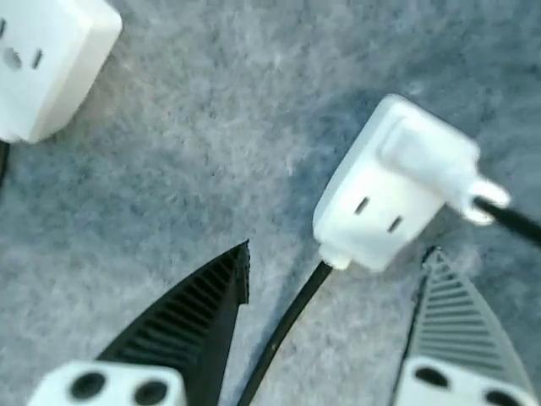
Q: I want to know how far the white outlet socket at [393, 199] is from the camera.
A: Its depth is about 5.3 in.
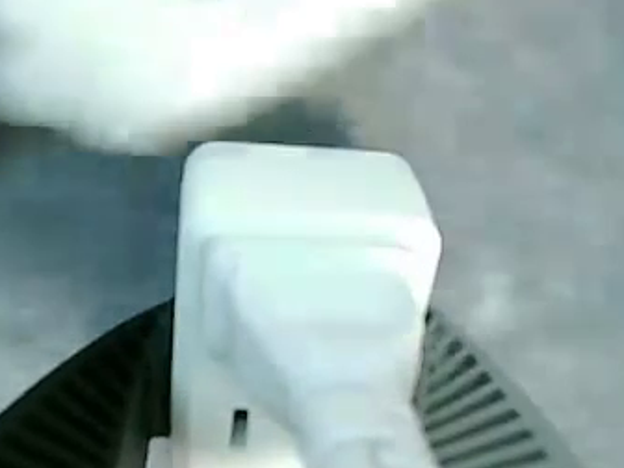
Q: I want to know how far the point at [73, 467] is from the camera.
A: Its depth is about 3.7 in.
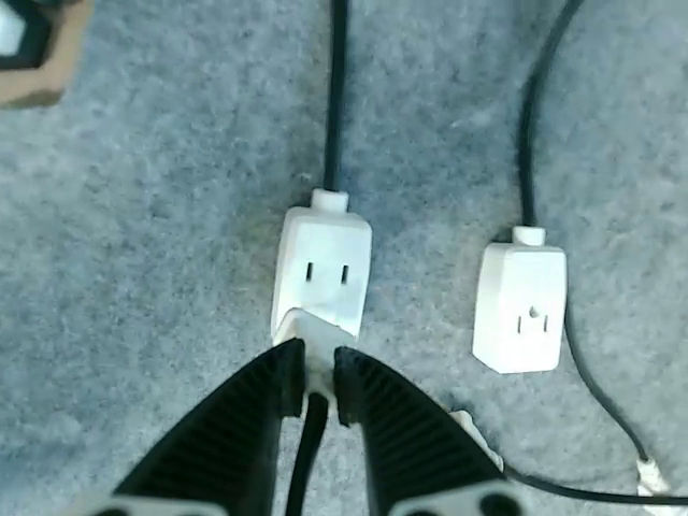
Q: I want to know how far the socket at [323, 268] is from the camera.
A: Its depth is about 6.2 in.
